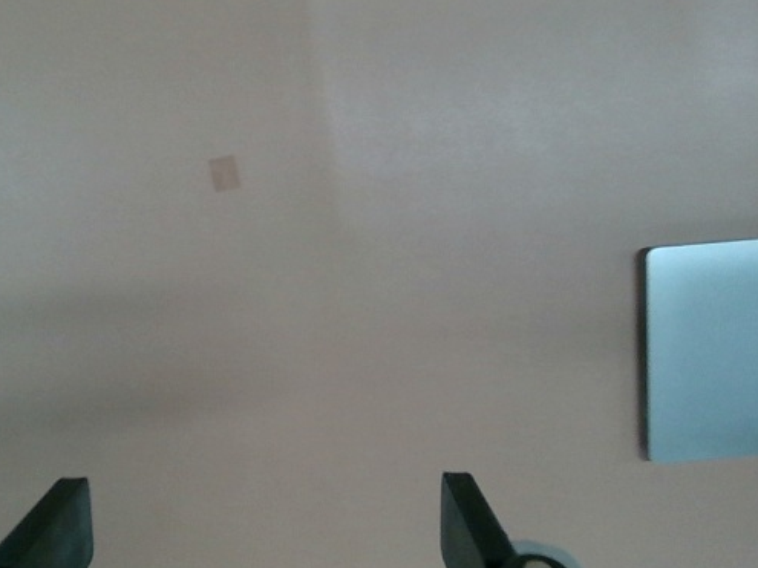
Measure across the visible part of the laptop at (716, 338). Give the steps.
Physical size ~ 21.0 cm
Edges: (716, 242), (716, 457)
Size in the image = 457 - 242 = 215 px
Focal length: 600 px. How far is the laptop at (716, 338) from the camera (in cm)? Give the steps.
Distance from the camera = focal length * physical size / size in the image = 600 * 21.0 / 215 = 58.6 cm
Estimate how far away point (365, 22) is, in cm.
52.6
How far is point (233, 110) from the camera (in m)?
0.531
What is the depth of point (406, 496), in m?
0.572
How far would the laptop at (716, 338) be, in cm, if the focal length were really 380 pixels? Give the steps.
Distance from the camera = focal length * physical size / size in the image = 380 * 21.0 / 215 = 37.1 cm
